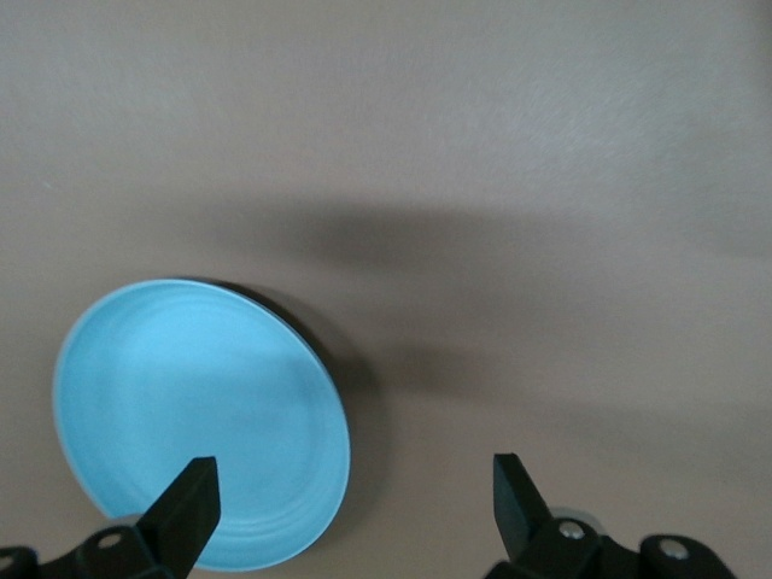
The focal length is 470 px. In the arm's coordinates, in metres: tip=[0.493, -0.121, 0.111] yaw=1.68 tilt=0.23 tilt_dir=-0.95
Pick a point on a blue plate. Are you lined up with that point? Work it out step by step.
Blue plate: at (177, 370)
Where the gripper would land: (409, 346)
Error right in the picture ≈ -0.156 m
Error up in the picture ≈ -0.025 m
Picture right, in the arm's axes = (cos(yaw), sin(yaw)) = (cos(1.68), sin(1.68)) = (-0.109, 0.994)
Picture up, in the arm's axes = (-sin(yaw), cos(yaw)) = (-0.994, -0.109)
Move = error right × picture right + error up × picture up = -0.156 × (-0.109, 0.994) + (-0.025) × (-0.994, -0.109) = (0.042, -0.152) m
Goal = tip + move = (0.493, -0.121) + (0.042, -0.152) = (0.535, -0.273) m
Distance to move = √(0.042² + (-0.152)²) = 0.158 m
Lined up (within 0.02 m)? 0.158 ≥ 0.02, so no
